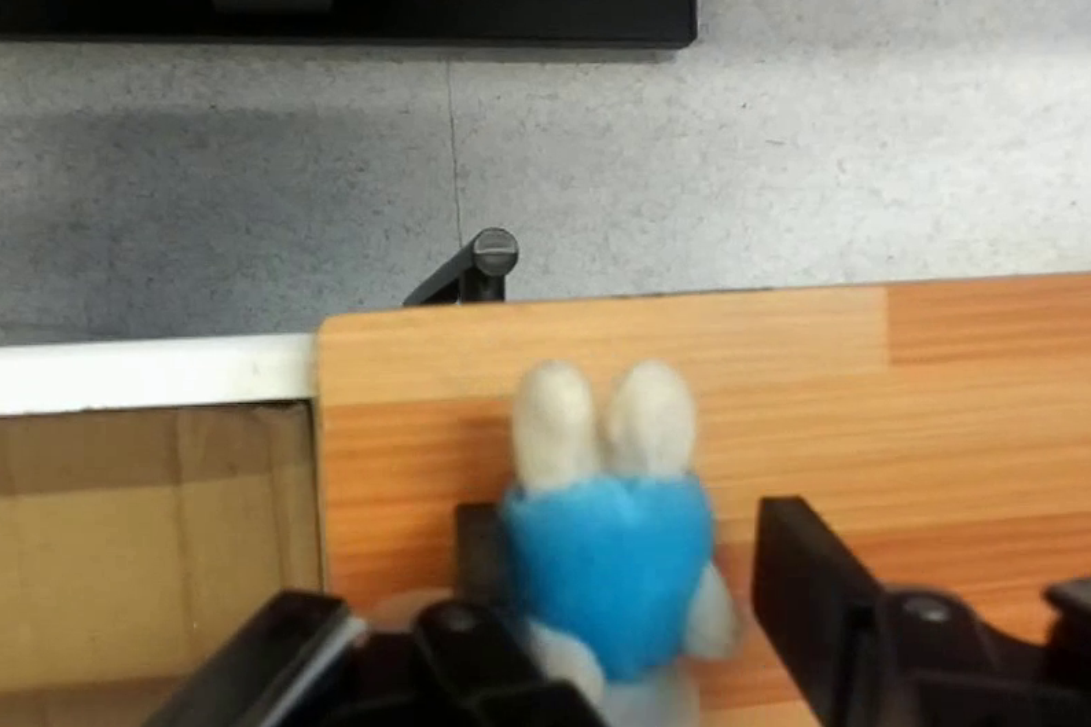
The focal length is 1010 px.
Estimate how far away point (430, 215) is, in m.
0.770
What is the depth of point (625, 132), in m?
0.790
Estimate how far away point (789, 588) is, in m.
0.165
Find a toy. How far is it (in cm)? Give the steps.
Location: (623, 595)
Edges: (517, 591), (712, 551)
Size in pixels = √((712 − 517)² + (591 − 551)²) = 199 px
Actual size ≈ 3.3 cm
Distance from the camera = focal length × actual size ÷ size in pixels = 1010 × 3.3 ÷ 199 = 16.7 cm
